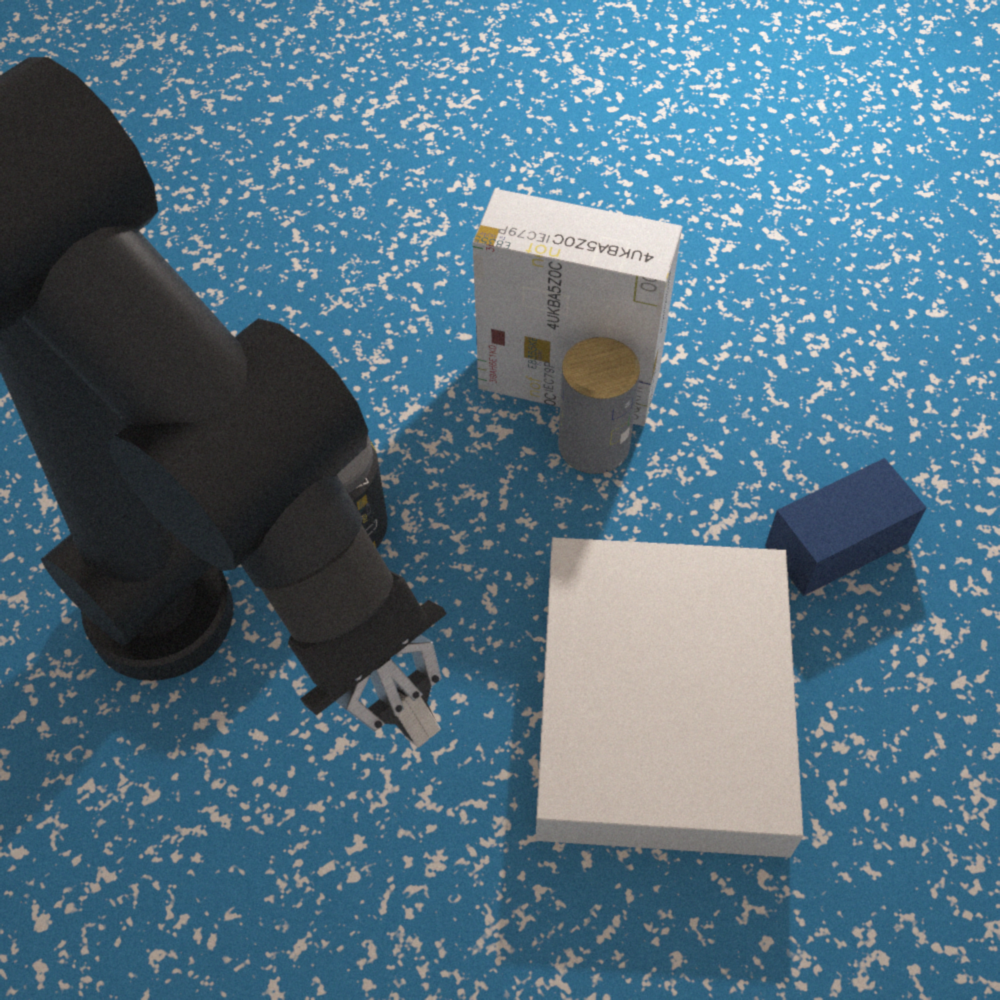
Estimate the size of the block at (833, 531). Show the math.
Actual size ≈ 11.9 cm
Endpoints: (786, 555), (912, 492)
Size in pixels = √((912 - 786)² + (555 - 492)²) = 141 px
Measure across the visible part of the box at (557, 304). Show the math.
Actual size ≈ 16.8 cm
Endpoints: (474, 288), (666, 326)
Size in pixels = √((666 - 474)² + (326 - 288)²) = 196 px
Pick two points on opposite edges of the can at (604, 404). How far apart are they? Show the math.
Actual size ≈ 6.3 cm
Endpoints: (560, 402), (634, 407)
Size in pixels = √((634 - 560)² + (407 - 402)²) = 74 px
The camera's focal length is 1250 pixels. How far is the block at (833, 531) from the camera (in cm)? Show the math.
Depth = focal length × actual size / size in pixels = 1250 × 11.9 / 141 = 105.5 cm
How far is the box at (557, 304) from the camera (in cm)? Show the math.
Depth = focal length × actual size / size in pixels = 1250 × 16.8 / 196 = 107.1 cm
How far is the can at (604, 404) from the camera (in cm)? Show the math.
Depth = focal length × actual size / size in pixels = 1250 × 6.3 / 74 = 106.4 cm
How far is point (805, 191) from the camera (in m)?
1.337
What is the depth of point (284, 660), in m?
1.049
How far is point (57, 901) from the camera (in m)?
0.944
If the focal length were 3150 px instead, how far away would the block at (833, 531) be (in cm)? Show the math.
Depth = focal length × actual size / size in pixels = 3150 × 11.9 / 141 = 265.9 cm
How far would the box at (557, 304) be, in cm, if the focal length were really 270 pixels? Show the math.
Depth = focal length × actual size / size in pixels = 270 × 16.8 / 196 = 23.1 cm
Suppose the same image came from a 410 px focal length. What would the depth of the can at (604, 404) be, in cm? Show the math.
Depth = focal length × actual size / size in pixels = 410 × 6.3 / 74 = 34.9 cm
